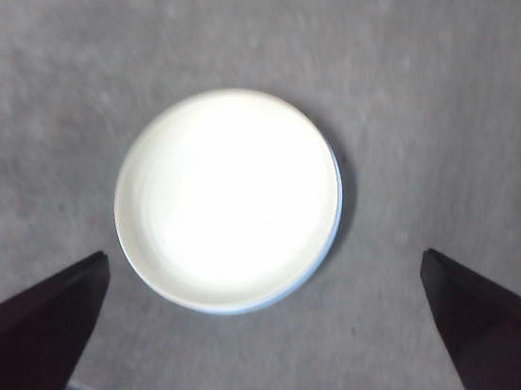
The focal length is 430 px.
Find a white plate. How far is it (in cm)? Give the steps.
Position in the image: (229, 195)
Edge pixels: (135, 270), (318, 133)
Span in pixels = √((318 − 135)² + (270 − 133)²) = 229 px
Actual span ≈ 20.2 cm
Depth = focal length × actual span ÷ span in pixels = 430 × 20.2 ÷ 229 = 37.9 cm
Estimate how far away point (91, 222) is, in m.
0.440
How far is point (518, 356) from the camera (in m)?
0.082
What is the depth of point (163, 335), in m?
0.381
